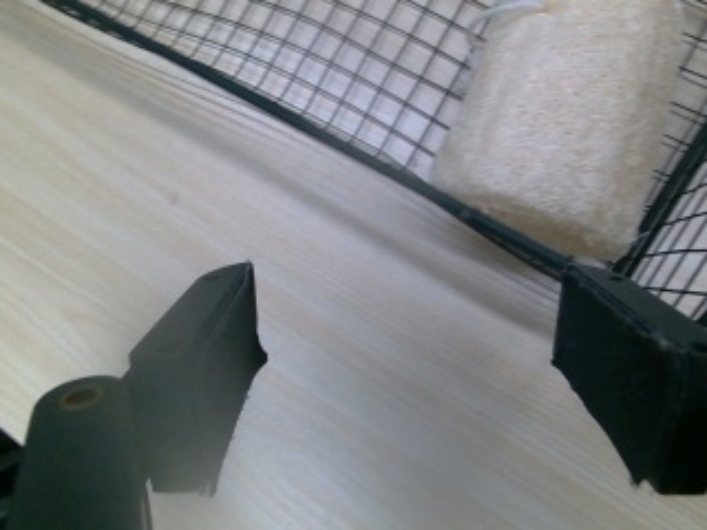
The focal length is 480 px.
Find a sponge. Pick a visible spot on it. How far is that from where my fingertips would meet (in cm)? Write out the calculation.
Where the fingertips would meet: at (401, 292), depth ≈ 11.2 cm
Sponge: at (549, 155), depth ≈ 13.0 cm
Forward = object depth - fingertip depth = 13.0 - 11.2 = 1.8 cm
Right of the fingertips ≈ 4.1 cm
Down from the fingertips ≈ -3.6 cm
Straight-line distance = sqrt(forward^2 + right^2 + down^2) = sqrt(1.8^2 + 4.1^2 + (-3.6)^2) = 5.7 cm
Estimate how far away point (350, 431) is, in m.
0.207
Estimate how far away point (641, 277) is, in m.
0.185
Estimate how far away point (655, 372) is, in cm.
6.9
